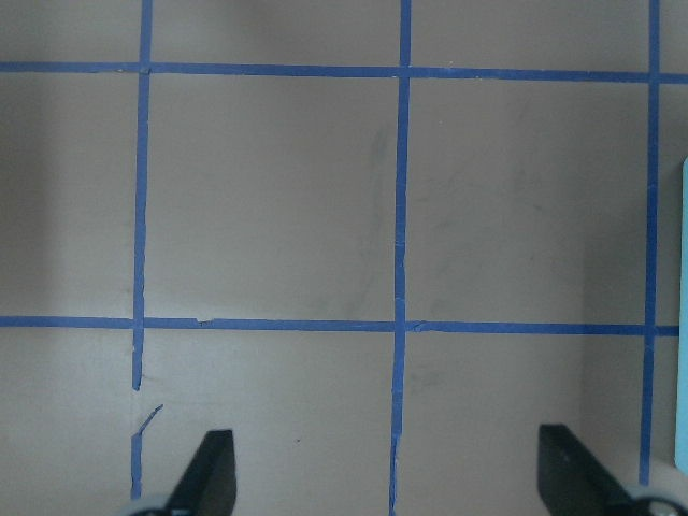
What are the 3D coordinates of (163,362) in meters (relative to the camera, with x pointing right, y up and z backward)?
(-0.176, -0.102, -0.471)

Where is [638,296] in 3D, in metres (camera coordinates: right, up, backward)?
(0.274, -0.039, -0.473)

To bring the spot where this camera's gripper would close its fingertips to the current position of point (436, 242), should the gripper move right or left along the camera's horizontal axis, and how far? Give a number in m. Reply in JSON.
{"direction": "right", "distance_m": 0.071}

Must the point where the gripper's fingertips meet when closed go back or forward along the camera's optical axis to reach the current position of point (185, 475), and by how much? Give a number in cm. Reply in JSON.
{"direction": "back", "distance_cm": 4.1}

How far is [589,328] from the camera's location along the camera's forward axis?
47.3 cm

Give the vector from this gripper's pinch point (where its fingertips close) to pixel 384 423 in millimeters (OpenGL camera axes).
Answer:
(22, -100, -314)

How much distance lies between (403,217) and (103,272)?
288 millimetres

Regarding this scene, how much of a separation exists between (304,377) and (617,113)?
0.388 m

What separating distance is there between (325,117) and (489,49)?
16.7cm

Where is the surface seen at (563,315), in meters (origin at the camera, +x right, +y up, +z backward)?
(0.203, -0.058, -0.473)

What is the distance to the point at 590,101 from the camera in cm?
46.8

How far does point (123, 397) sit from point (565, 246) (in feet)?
1.456

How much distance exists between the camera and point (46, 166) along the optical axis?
466 mm

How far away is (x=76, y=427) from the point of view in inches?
18.55

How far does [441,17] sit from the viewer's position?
0.466m

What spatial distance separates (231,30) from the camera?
1.526 feet

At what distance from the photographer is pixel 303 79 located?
0.466 m

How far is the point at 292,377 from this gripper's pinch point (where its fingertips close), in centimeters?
32.4

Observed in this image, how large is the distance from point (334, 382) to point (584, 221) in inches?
11.07

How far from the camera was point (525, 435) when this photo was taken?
1.557 feet

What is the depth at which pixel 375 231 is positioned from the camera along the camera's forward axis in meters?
0.470

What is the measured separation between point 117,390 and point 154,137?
24.2 cm
